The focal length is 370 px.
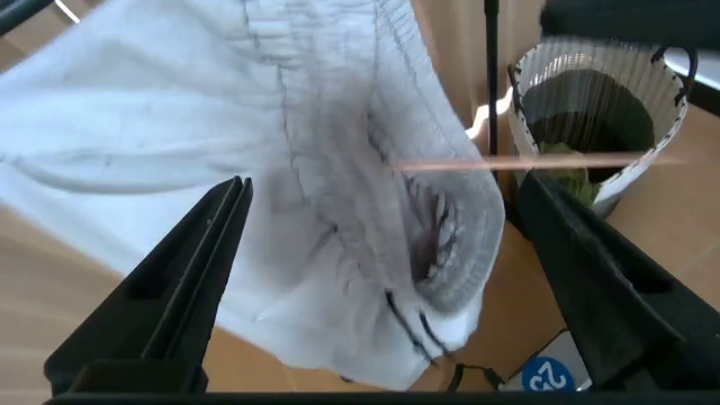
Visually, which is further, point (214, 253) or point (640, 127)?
point (640, 127)

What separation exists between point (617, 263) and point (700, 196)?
1.237 meters

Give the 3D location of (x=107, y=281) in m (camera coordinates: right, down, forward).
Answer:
(-0.681, 0.223, 1.013)

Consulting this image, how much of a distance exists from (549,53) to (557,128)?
31.5cm

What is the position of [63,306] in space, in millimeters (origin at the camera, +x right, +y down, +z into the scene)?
(-780, 283, 985)

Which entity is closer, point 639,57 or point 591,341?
point 591,341

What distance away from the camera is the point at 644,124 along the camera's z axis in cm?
92.8

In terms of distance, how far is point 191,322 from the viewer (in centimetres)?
11.1

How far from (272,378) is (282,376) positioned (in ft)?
0.120

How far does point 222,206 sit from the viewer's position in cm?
13.5

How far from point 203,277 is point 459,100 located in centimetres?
122.4

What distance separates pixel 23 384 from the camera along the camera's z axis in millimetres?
1104

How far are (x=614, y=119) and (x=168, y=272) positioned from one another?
1263 mm

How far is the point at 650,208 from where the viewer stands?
102.0 cm

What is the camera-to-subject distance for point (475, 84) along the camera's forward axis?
1.200 meters

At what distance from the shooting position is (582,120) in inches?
45.62

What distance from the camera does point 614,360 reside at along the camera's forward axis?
10.2 cm

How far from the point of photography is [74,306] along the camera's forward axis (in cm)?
100.4

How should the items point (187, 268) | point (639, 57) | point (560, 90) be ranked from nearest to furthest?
point (187, 268) → point (639, 57) → point (560, 90)

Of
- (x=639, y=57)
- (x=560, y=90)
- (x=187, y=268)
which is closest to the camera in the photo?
(x=187, y=268)

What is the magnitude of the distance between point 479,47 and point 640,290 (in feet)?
3.709

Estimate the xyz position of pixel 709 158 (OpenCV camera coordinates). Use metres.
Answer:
(0.985, -0.119, 1.016)
